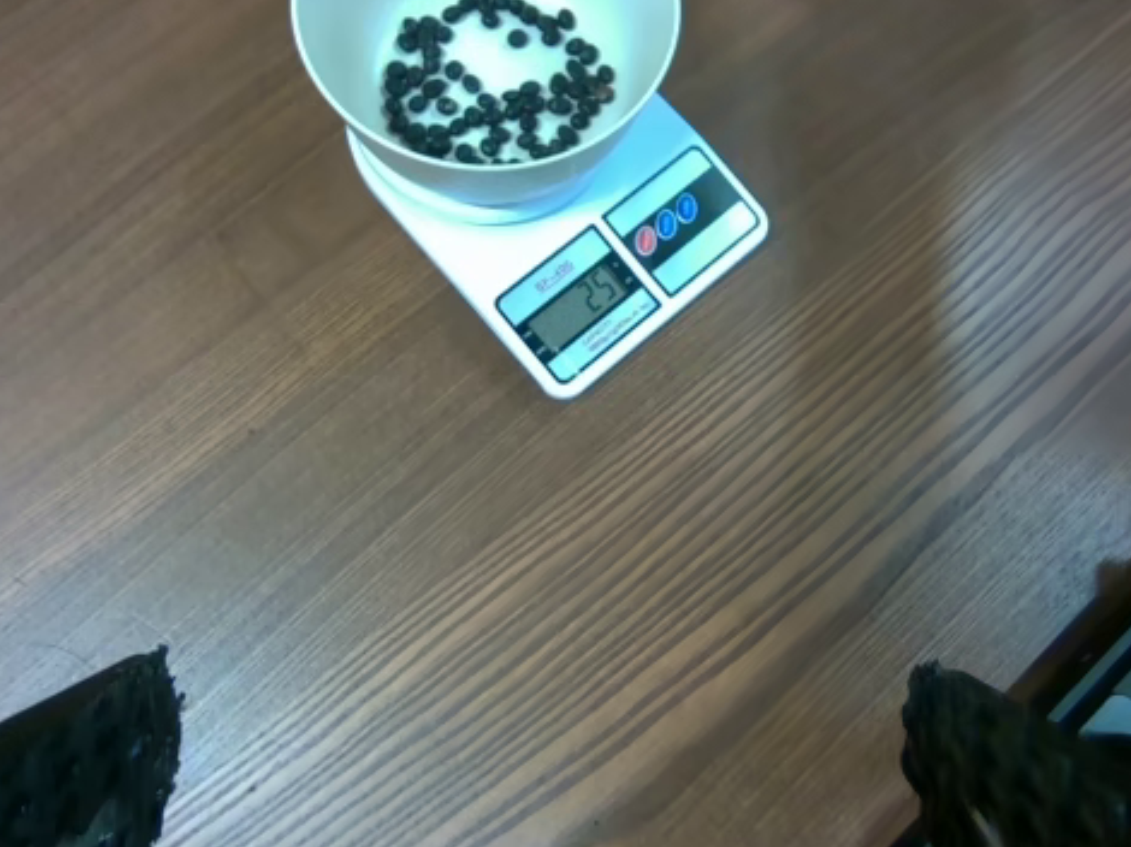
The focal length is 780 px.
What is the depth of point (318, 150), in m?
0.425
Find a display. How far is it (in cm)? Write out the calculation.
Position in the image: (595, 292)
Edge pixels: (540, 339), (617, 277)
Size in pixels = √((617 - 540)² + (339 - 277)²) = 99 px
True size ≈ 5.1 cm
Distance = focal length × true size / size in pixels = 780 × 5.1 / 99 = 40.2 cm
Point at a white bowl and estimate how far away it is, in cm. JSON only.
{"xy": [499, 184], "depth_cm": 33.3}
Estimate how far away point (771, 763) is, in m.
0.373
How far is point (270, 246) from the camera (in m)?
0.413
